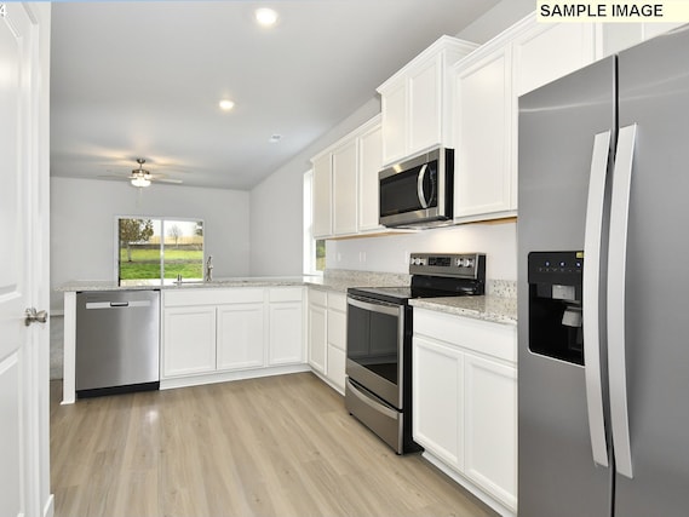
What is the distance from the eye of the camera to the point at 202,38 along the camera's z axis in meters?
2.76

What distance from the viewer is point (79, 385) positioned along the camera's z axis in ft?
10.7

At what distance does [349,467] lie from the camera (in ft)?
7.44

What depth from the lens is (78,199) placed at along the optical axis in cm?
770

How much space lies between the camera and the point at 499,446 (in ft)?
5.73

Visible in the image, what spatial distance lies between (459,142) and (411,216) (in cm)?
53

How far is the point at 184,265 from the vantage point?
856 centimetres

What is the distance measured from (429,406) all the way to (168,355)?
2.36 meters

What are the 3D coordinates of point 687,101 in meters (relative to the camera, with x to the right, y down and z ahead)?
(0.85, -0.39, 1.04)

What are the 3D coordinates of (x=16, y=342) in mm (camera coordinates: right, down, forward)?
(-1147, 292, 1437)

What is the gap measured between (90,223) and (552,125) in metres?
8.42

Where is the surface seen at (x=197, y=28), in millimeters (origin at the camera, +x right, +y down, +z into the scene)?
(-939, -1473, 2648)

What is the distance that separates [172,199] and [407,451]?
298 inches

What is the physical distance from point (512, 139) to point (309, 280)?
9.23 ft

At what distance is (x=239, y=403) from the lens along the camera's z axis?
3.24 m

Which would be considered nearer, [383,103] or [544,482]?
[544,482]

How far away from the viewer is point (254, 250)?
859cm

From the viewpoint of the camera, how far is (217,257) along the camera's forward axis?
8808 mm

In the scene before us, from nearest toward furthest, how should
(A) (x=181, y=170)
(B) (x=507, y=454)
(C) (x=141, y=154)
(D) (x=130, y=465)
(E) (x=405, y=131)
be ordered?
(B) (x=507, y=454), (D) (x=130, y=465), (E) (x=405, y=131), (C) (x=141, y=154), (A) (x=181, y=170)

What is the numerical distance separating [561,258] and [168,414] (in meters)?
2.81

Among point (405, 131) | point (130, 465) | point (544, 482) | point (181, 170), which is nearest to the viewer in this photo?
point (544, 482)

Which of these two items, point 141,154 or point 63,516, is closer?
point 63,516
